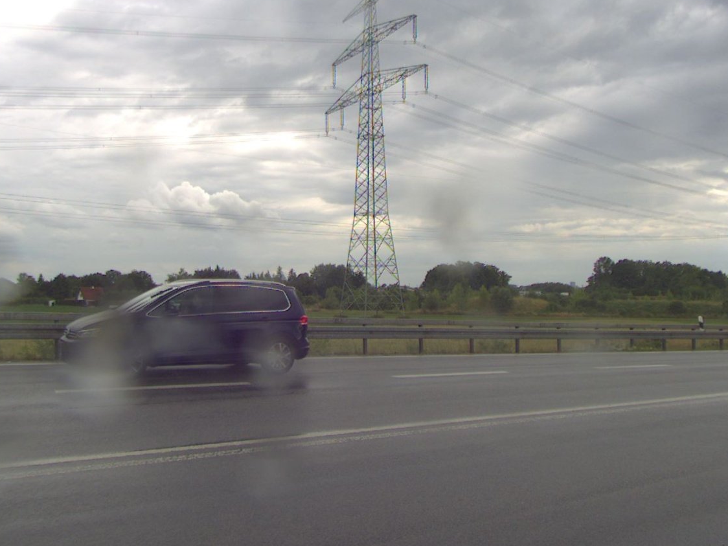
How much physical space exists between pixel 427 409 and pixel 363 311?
9.70 metres

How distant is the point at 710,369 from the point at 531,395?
6602 mm

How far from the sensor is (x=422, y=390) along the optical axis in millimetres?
9577

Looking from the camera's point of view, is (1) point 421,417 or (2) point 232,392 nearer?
(1) point 421,417

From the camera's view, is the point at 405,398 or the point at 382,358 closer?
the point at 405,398

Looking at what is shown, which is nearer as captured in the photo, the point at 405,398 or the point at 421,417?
the point at 421,417

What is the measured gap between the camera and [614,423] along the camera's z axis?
7696 mm

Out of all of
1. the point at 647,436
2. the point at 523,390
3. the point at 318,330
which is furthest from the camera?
the point at 318,330

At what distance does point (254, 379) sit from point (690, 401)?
639 cm

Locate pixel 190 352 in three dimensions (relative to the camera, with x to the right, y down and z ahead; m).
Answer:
(-2.94, 1.29, 10.46)

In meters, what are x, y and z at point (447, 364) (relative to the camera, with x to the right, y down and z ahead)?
(1.71, 1.86, 13.71)

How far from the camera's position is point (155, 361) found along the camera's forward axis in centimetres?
1149

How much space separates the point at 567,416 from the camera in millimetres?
8084

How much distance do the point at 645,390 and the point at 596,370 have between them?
2.63 m

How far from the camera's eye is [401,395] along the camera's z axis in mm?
9067

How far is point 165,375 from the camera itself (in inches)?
393

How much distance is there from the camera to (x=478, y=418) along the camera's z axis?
760cm

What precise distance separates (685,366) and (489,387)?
6726 mm

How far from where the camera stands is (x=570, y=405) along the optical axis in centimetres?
879

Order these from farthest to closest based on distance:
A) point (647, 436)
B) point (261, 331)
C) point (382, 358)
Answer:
point (382, 358) > point (261, 331) > point (647, 436)

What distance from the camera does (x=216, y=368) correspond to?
10874mm

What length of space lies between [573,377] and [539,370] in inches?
43.3

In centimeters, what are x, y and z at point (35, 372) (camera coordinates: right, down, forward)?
(-521, 152, 955)
